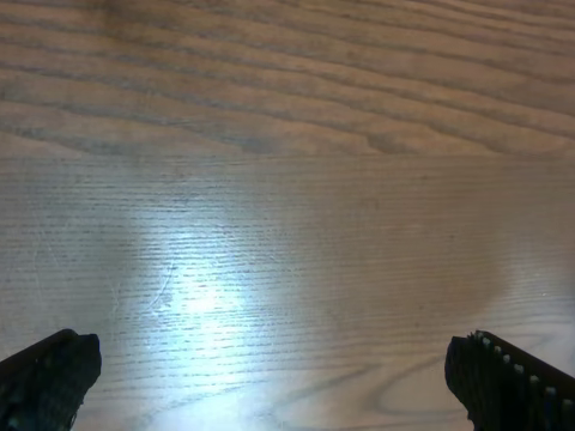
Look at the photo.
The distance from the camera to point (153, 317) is 253 millimetres.
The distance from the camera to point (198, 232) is 239 millimetres.
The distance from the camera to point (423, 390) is 360 millimetres.
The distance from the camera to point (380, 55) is 229 millimetres.
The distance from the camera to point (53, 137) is 196 millimetres.
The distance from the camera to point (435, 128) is 258 millimetres.
